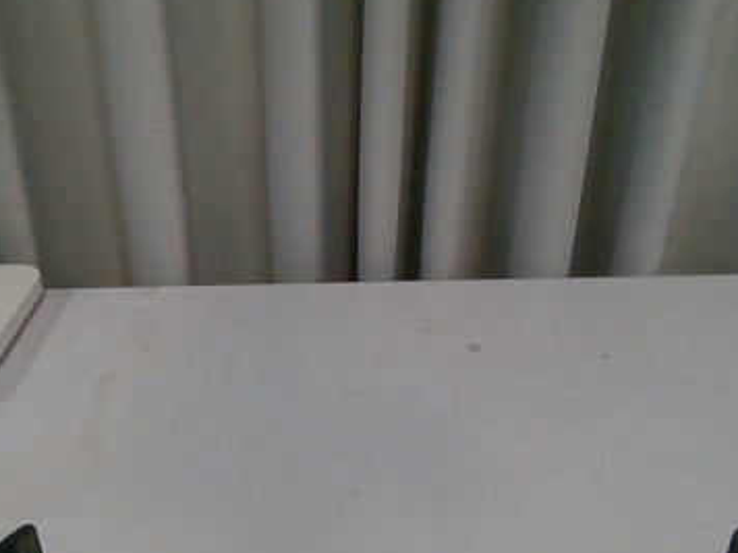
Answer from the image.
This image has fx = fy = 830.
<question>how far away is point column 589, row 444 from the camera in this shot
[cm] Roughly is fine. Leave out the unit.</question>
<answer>41</answer>
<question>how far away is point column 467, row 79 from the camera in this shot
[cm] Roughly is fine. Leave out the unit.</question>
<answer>54</answer>
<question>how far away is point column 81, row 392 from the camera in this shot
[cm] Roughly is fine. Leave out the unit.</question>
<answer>43</answer>
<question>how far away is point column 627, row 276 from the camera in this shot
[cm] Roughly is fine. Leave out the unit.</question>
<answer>60</answer>
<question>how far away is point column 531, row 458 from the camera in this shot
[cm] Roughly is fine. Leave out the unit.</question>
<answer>40</answer>
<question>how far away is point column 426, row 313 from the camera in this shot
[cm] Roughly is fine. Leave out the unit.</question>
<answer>53</answer>
